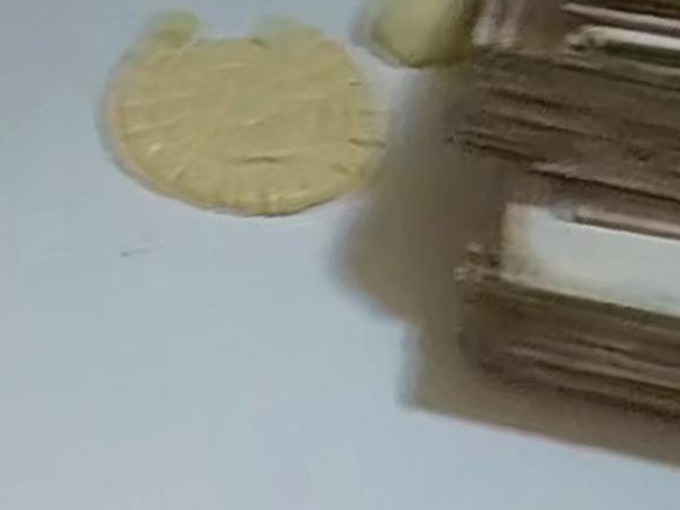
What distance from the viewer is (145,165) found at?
0.882 m

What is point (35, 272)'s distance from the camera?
2.616 ft

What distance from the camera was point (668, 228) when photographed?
2.220ft

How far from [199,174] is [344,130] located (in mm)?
151

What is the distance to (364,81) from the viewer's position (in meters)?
0.975

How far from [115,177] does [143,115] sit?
81 mm

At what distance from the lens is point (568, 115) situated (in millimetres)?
642

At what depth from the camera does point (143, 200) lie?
0.858m

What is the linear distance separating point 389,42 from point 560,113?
0.457 metres

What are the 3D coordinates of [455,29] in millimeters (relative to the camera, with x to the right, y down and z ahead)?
(118, -243, 1040)

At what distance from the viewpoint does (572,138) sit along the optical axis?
2.138ft

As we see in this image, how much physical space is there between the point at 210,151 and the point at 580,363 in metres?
0.391

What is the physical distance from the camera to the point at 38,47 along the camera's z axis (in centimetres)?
146.7

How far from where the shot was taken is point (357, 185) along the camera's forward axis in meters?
0.893

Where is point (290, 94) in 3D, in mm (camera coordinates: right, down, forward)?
(-54, -162, 947)

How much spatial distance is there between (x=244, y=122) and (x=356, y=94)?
0.120 meters

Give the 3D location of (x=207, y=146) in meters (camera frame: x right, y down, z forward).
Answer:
(-0.132, -0.105, 0.899)

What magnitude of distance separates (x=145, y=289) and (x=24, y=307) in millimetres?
112
